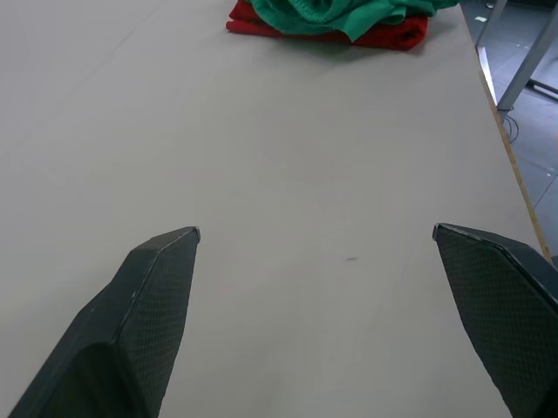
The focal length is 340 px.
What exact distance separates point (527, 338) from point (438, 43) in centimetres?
40.7

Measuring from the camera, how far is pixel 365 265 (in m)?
0.184

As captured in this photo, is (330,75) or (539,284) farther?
(330,75)

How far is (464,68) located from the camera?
35.0 cm

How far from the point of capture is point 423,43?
38.2cm

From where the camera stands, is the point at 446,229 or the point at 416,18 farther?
the point at 416,18

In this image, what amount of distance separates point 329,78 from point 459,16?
0.790 feet

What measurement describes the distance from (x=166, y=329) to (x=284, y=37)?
390 millimetres

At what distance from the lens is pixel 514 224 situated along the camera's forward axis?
218 mm

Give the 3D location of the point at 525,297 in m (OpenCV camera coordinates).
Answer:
(0.048, 0.017, 0.063)

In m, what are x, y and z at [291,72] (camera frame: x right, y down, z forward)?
(0.017, -0.137, 0.341)

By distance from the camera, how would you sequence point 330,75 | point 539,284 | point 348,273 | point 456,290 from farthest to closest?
point 330,75, point 348,273, point 456,290, point 539,284

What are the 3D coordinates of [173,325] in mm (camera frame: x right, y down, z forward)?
(-23, 26, 77)

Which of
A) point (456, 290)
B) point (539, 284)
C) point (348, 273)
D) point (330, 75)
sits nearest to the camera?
point (539, 284)

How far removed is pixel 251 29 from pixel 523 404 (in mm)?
420

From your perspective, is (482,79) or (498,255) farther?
(482,79)

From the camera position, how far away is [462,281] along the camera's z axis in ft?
0.284

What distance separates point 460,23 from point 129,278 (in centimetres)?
50.1

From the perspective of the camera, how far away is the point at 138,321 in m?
0.061

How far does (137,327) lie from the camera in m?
0.061

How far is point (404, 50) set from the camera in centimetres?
36.9

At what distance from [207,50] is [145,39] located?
89 millimetres

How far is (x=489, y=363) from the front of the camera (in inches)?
2.91
